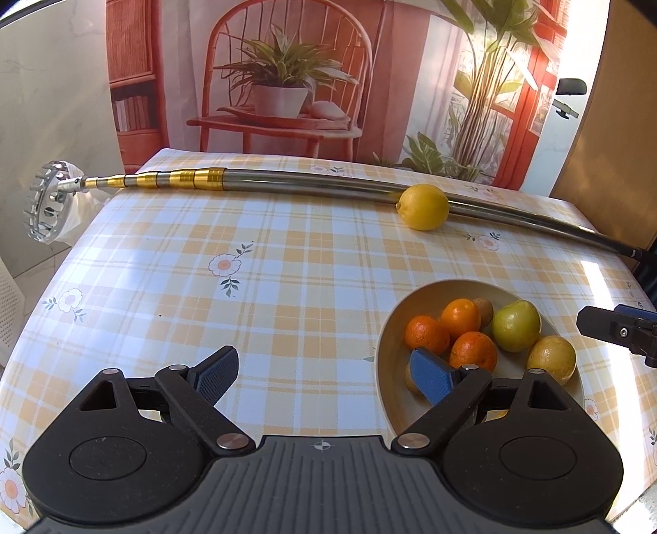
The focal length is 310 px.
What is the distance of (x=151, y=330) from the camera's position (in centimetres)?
22.3

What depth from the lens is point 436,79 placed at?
0.596 m

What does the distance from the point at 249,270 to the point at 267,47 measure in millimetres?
611

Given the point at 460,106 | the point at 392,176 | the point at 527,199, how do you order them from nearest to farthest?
the point at 392,176, the point at 527,199, the point at 460,106

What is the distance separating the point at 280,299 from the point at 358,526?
0.757 feet

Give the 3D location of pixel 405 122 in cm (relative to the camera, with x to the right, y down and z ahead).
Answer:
(20.9, -39.4, 69.3)

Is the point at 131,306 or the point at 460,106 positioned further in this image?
the point at 460,106

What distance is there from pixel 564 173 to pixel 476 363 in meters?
0.690

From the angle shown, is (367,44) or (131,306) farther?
(367,44)

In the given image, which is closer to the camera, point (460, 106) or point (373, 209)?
point (373, 209)

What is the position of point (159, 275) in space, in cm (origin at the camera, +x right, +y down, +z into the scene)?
(-15.6, -0.1, 26.5)

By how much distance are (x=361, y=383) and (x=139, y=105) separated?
898 mm

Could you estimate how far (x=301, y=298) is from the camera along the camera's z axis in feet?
0.873

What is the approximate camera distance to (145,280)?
25.9 cm

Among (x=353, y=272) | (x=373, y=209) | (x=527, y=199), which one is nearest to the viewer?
(x=353, y=272)

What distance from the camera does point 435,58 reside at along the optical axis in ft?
1.821

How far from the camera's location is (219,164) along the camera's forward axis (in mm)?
440

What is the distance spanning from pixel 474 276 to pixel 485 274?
0.018 m

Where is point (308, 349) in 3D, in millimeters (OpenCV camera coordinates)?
(-11, 55, 231)

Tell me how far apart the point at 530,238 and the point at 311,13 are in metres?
0.648

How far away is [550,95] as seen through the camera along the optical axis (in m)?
0.540

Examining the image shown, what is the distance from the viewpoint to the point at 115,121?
0.684 meters

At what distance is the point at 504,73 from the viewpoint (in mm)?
537
